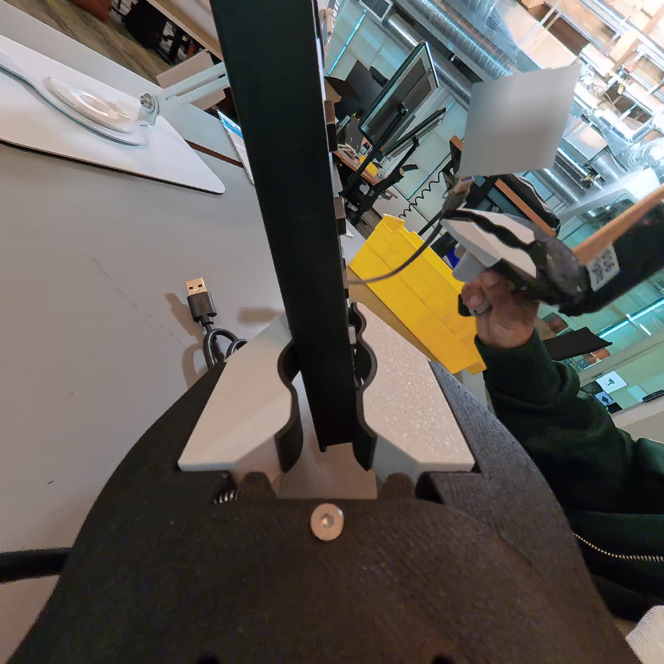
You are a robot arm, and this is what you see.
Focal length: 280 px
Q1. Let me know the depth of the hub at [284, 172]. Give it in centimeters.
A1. 6.9

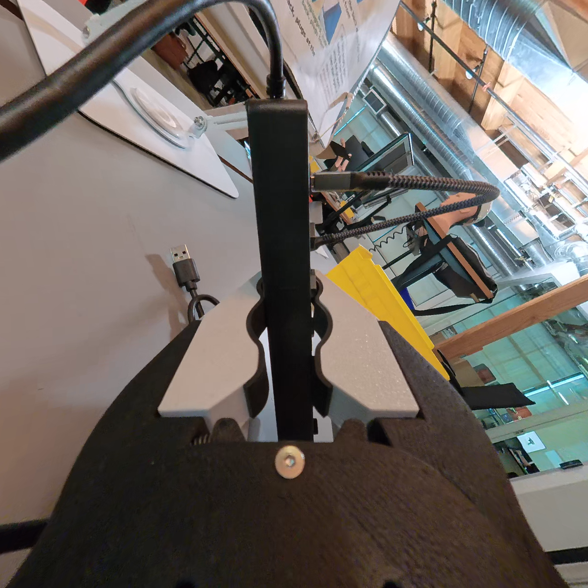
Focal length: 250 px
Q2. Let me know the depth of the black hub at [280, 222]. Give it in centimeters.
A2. 9.1

